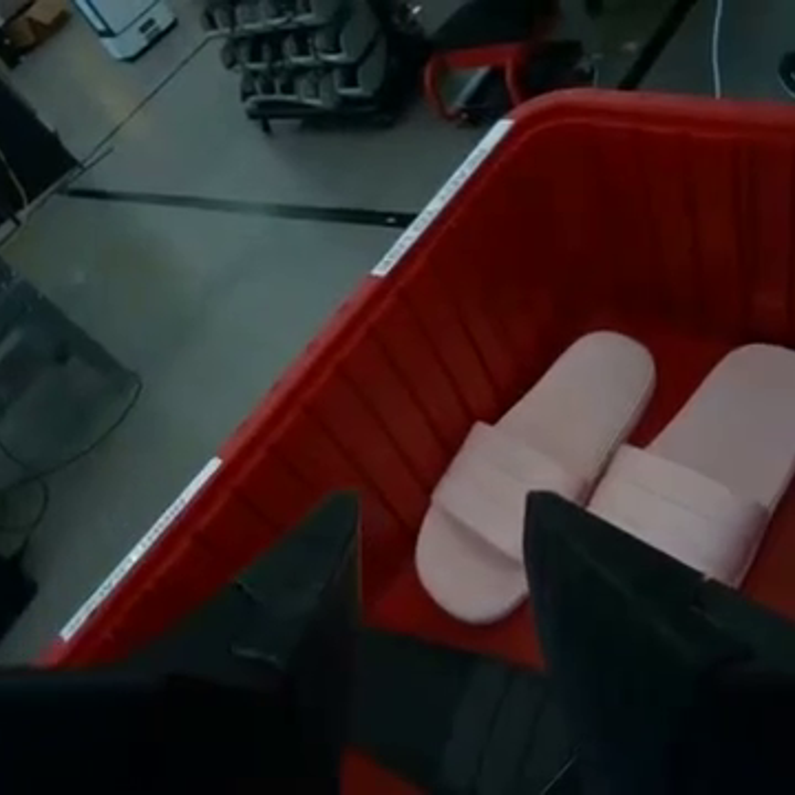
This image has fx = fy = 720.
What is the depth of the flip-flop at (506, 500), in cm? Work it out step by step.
Physical size ≈ 24.5 cm
Endpoints: (442, 603), (611, 334)
Apparent size = √((611 − 442)² + (603 − 334)²) = 318 px
Depth = focal length × physical size / apparent size = 720 × 24.5 / 318 = 55.5 cm
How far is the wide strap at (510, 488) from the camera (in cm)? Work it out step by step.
Physical size ≈ 7.1 cm
Endpoints: (480, 537), (536, 449)
Apparent size = √((536 − 480)² + (537 − 449)²) = 104 px
Depth = focal length × physical size / apparent size = 720 × 7.1 / 104 = 49.2 cm
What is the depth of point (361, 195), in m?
2.725
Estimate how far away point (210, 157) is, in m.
3.623
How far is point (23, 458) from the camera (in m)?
2.669
